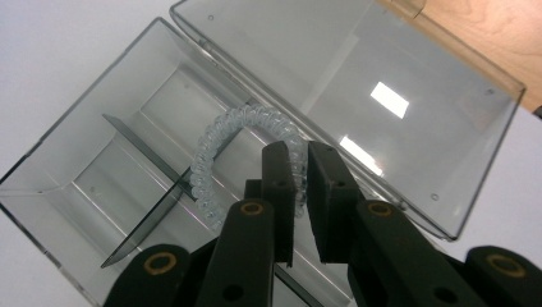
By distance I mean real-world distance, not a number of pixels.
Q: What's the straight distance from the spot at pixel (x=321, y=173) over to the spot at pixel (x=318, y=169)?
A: Approximately 0.3 cm
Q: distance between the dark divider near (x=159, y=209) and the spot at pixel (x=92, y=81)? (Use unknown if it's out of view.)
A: Approximately 10.0 cm
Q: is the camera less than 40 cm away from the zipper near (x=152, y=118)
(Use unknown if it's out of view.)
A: unknown
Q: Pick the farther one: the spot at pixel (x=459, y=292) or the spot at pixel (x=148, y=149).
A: The spot at pixel (x=148, y=149)
